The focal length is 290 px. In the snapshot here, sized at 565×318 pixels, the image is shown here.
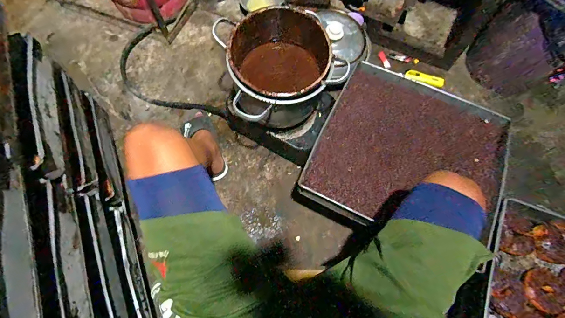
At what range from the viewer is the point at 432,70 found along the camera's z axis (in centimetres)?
113.9

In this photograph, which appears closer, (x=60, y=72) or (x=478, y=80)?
(x=60, y=72)

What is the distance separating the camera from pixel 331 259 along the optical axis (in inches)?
33.62

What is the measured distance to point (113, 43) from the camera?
3.784 ft

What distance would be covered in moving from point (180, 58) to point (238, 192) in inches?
24.33

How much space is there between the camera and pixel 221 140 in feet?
3.183

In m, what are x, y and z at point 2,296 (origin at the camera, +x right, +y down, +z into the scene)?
(-0.340, 0.167, 0.352)

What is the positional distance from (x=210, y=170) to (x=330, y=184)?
39.0cm

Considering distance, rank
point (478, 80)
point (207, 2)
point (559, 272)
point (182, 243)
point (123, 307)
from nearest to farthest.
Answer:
point (182, 243) < point (123, 307) < point (559, 272) < point (478, 80) < point (207, 2)

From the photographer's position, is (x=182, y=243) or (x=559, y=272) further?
(x=559, y=272)

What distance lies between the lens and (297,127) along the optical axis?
2.964 ft

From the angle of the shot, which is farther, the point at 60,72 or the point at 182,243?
the point at 60,72

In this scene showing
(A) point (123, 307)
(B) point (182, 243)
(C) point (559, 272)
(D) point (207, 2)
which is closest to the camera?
(B) point (182, 243)

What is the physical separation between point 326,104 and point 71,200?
2.387 feet

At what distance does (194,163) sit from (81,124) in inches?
18.00

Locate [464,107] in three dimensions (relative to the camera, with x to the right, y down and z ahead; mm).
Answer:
(512, -146, 815)

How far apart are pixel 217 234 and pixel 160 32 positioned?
3.334ft

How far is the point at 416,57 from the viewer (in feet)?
3.824

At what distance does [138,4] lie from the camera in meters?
1.094

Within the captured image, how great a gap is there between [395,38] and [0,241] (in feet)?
4.116

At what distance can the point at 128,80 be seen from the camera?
3.558 feet

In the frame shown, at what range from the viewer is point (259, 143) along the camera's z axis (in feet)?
3.227

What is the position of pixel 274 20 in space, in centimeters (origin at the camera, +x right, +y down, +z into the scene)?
(-2.2, -37.8, 79.1)
